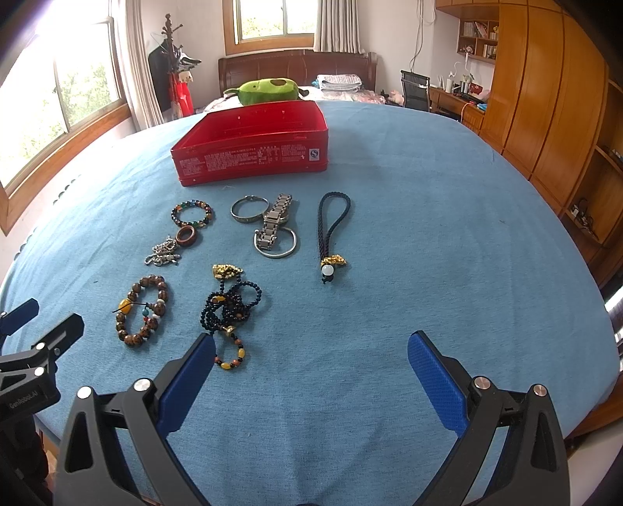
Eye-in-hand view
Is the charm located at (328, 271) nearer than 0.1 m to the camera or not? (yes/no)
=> no
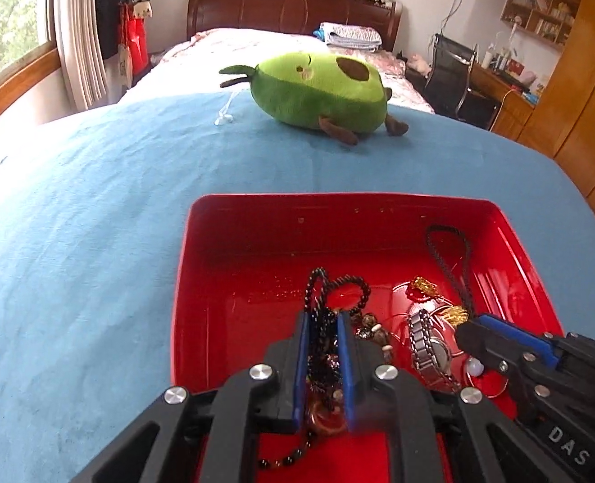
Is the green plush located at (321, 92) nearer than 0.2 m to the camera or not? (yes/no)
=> no
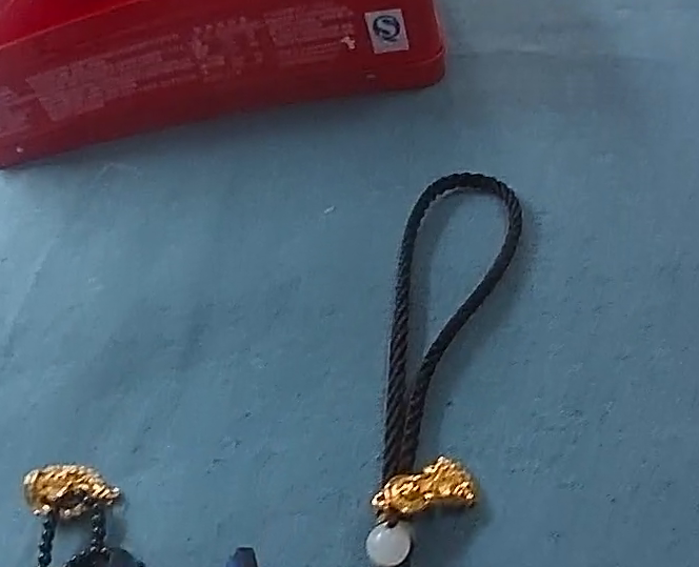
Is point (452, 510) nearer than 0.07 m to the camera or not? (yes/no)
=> no
